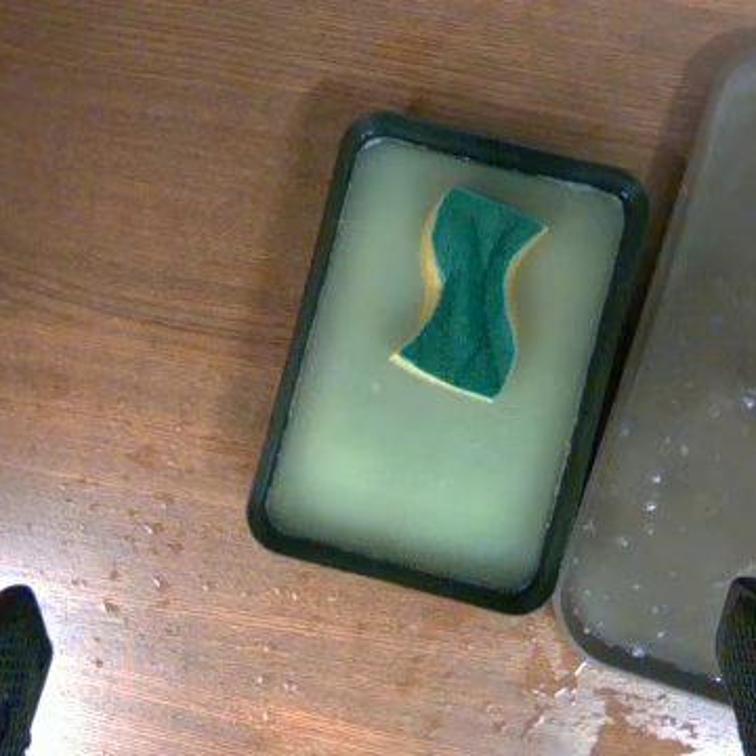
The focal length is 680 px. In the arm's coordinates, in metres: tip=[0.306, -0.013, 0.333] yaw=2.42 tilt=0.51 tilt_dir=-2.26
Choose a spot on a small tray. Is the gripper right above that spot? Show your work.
Small tray: pixel (274, 450)
Going straight down, the gripper lands at: (400, 458)
Gap right in the picture ≈ -0.079 m
Gap up in the picture ≈ 0.005 m
Picture right, in the arm's axes = (cos(yaw), sin(yaw)) = (cos(2.42), sin(2.42)) = (-0.751, 0.661)
Picture up, in the arm's axes = (-sin(yaw), cos(yaw)) = (-0.661, -0.751)
Move = gap right · picture right + gap up · picture up = -0.079 · (-0.751, 0.661) + 0.005 · (-0.661, -0.751) = (0.056, -0.056) m
Goal = tip + move = (0.306, -0.013) + (0.056, -0.056) = (0.362, -0.069) m
Length of the move = √(0.056² + (-0.056)²) = 0.079 m
Lined up (within 0.02 m)? 0.079 ≥ 0.02, so no
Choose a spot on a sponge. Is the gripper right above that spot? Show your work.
Sponge: pixel (471, 297)
Going straight down, the gripper lands at: (400, 458)
Gap right in the picture ≈ 0.044 m
Gap up in the picture ≈ 0.100 m
Picture right, in the arm's axes = (cos(yaw), sin(yaw)) = (cos(2.42), sin(2.42)) = (-0.751, 0.661)
Picture up, in the arm's axes = (-sin(yaw), cos(yaw)) = (-0.661, -0.751)
Move = gap right · picture right + gap up · picture up = 0.044 · (-0.751, 0.661) + 0.100 · (-0.661, -0.751) = (-0.099, -0.046) m
Goal = tip + move = (0.306, -0.013) + (-0.099, -0.046) = (0.207, -0.059) m
Length of the move = √((-0.099)² + (-0.046)²) = 0.109 m
Lined up (within 0.02 m)? 0.109 ≥ 0.02, so no
